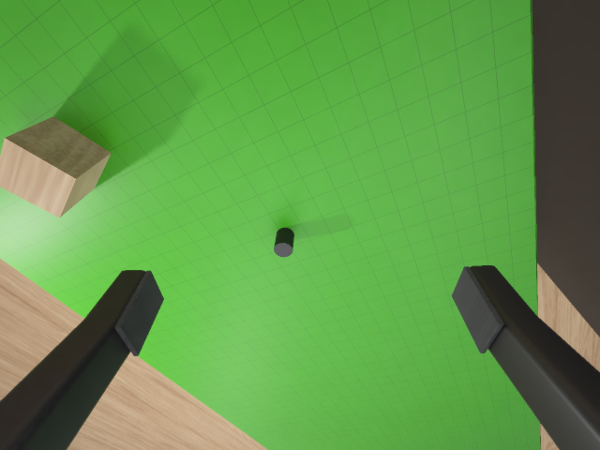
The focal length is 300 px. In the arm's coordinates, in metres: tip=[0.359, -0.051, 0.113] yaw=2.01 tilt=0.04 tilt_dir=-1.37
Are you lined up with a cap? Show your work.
Cap: pixel (284, 242)
Spot straight below the gripper: (312, 130)
Offset right in the picture ≈ -0.024 m
Offset up in the picture ≈ -0.091 m
Picture right, in the arm's axes = (cos(yaw), sin(yaw)) = (cos(2.01), sin(2.01)) = (-0.425, 0.905)
Picture up, in the arm's axes = (-sin(yaw), cos(yaw)) = (-0.905, -0.425)
Move = offset right · picture right + offset up · picture up = -0.024 · (-0.425, 0.905) + (-0.091) · (-0.905, -0.425) = (0.093, 0.017) m
Target = tip + move = (0.359, -0.051) + (0.093, 0.017) = (0.452, -0.034) m
Length of the move = √(0.093² + 0.017²) = 0.095 m
Lined up (within 0.02 m)? 0.095 ≥ 0.02, so no
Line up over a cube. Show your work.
Cube: pixel (51, 165)
Spot straight below the gripper: (312, 130)
Offset right in the picture ≈ -0.177 m
Offset up in the picture ≈ -0.007 m
Picture right, in the arm's axes = (cos(yaw), sin(yaw)) = (cos(2.01), sin(2.01)) = (-0.425, 0.905)
Picture up, in the arm's axes = (-sin(yaw), cos(yaw)) = (-0.905, -0.425)
Move = offset right · picture right + offset up · picture up = -0.177 · (-0.425, 0.905) + (-0.007) · (-0.905, -0.425) = (0.082, -0.157) m
Target = tip + move = (0.359, -0.051) + (0.082, -0.157) = (0.441, -0.208) m
Length of the move = √(0.082² + (-0.157)²) = 0.177 m
Lined up to begin with (within 0.02 m)? 0.177 ≥ 0.02, so no
